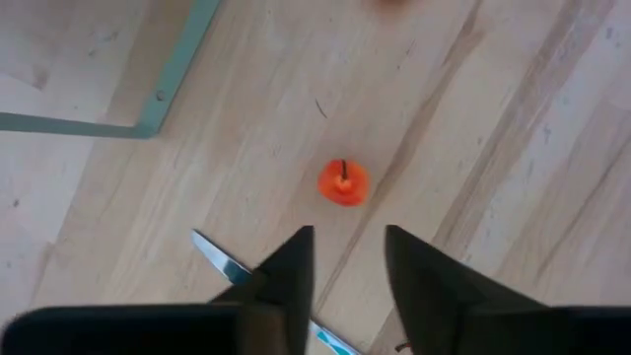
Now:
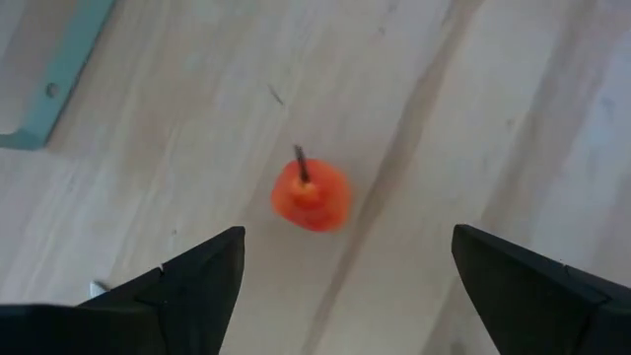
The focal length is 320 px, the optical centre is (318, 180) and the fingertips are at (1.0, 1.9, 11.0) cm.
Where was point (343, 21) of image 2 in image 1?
[372, 57]
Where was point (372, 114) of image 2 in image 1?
[386, 128]
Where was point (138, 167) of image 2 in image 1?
[223, 152]
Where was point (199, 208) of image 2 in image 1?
[265, 184]
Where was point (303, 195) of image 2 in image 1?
[342, 185]
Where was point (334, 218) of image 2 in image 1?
[357, 200]
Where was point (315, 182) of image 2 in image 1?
[349, 179]
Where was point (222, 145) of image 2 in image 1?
[282, 142]
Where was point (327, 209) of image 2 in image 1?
[354, 195]
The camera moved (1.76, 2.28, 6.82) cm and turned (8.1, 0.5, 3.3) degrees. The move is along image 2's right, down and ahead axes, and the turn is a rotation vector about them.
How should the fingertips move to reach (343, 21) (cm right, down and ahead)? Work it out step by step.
Match in image 1: (372, 57)
Lens distortion: small
Corrected for the turn = (372, 57) rotated by (-8.1, -0.5, -3.3) degrees = (361, 104)
Parallax in y = 104 − 21 = 83 px
Pixels from centre = 104 − 180 = -76 px
Depth = (focal length × move down − pixels from centre × move ahead) / parallax = (320 × 2.28 − (-76) × 6.82) / 83 = (729.6 − (-518.32)) / 83 = 1247.92 / 83 = 15.0 cm
Right of the camera = (x − centre x) × depth / focal length = (343 − 318) × 15.0 / 320 = 1.2 cm
Down from the camera = (y − centre y) × depth / focal length = (21 − 180) × 15.0 / 320 = -7.5 cm
Offset = (right, down, depth) − fingertips = (1.2, -7.5, 15.0) − (1.0, 1.9, 11.0) = (0.2, -9.4, 4.0) cm
Between the fingers? no
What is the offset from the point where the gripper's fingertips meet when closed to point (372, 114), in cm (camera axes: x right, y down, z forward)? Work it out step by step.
Match in image 1: (386, 128)
Lens distortion: small
Corrected for the turn = (386, 128) rotated by (-8.1, -0.5, -3.3) degrees = (380, 170)
Parallax in y = 170 − 114 = 56 px
Pixels from centre = 170 − 180 = -10 px
Depth = (focal length × move down − pixels from centre × move ahead) / parallax = (320 × 2.28 − (-10) × 6.82) / 56 = (729.6 − (-68.2)) / 56 = 797.8 / 56 = 14.2 cm
Right of the camera = (x − centre x) × depth / focal length = (372 − 318) × 14.2 / 320 = 2.4 cm
Down from the camera = (y − centre y) × depth / focal length = (114 − 180) × 14.2 / 320 = -2.9 cm
Offset = (right, down, depth) − fingertips = (2.4, -2.9, 14.2) − (1.0, 1.9, 11.0) = (1.4, -4.8, 3.2) cm
Between the fingers? no
